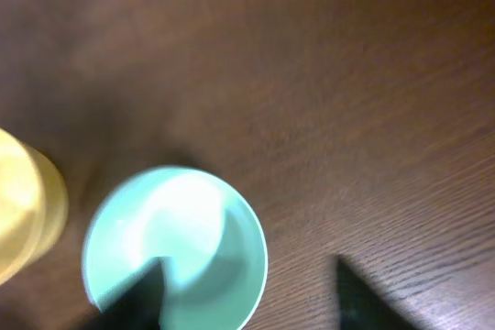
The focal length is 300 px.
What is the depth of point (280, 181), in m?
0.241
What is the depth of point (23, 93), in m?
0.259
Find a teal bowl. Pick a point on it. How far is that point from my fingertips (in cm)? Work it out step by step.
Where the fingertips would meet: pixel (242, 273), depth ~ 9.5 cm
Teal bowl: pixel (172, 239), depth ~ 23.8 cm
Forward = object depth - fingertip depth = 23.8 - 9.5 = 14.3 cm
Right of the fingertips ~ -5.6 cm
Down from the fingertips ~ 2.6 cm
Straight-line distance = sqrt(forward**2 + right**2 + down**2) = sqrt(14.3**2 + (-5.6)**2 + 2.6**2) = 15.6 cm
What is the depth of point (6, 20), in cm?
26.9
